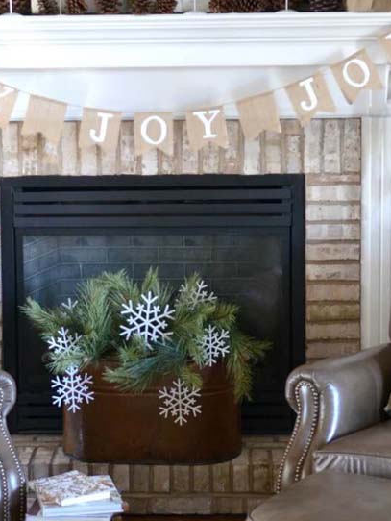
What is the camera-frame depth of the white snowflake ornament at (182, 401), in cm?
324.0
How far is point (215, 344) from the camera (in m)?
3.256
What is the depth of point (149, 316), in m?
3.270
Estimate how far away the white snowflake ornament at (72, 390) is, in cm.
327.7
